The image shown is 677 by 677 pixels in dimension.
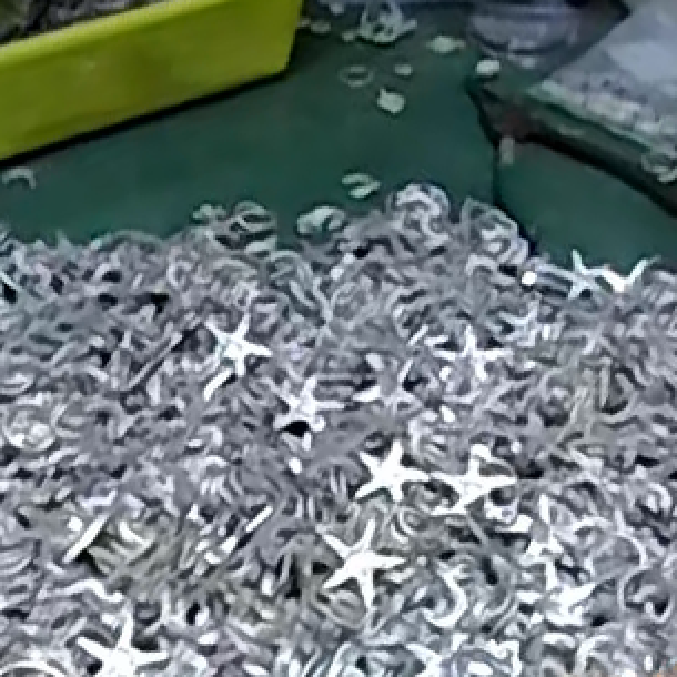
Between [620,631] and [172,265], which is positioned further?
[172,265]

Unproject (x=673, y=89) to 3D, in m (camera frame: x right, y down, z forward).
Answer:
(0.189, -0.139, 0.757)

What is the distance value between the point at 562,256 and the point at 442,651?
0.25 meters

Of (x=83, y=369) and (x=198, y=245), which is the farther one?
(x=198, y=245)

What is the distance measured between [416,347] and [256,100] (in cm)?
28.7

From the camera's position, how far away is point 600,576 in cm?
45.1

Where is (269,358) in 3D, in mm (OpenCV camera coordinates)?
(-28, 8, 539)

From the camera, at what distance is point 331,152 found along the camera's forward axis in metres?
0.71

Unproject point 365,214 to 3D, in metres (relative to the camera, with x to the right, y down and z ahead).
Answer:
(0.013, -0.060, 0.654)

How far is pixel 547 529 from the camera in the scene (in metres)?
0.47

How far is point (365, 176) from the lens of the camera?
26.93 inches

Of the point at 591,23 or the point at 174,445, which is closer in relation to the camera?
the point at 174,445

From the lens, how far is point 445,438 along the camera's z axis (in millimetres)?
486

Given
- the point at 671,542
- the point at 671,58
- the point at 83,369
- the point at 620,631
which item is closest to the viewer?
the point at 620,631

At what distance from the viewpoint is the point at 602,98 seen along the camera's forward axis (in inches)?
29.09

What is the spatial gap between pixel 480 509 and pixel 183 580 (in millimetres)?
108

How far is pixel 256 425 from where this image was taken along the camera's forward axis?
50.8 cm

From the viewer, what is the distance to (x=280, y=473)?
0.47 m

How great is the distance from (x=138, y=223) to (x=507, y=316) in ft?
0.62

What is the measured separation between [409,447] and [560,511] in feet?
0.20

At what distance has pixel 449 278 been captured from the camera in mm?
597

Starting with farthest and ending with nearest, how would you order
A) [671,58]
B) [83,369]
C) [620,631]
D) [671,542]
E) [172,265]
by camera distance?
[671,58]
[172,265]
[83,369]
[671,542]
[620,631]

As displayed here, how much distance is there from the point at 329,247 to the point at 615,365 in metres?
0.17
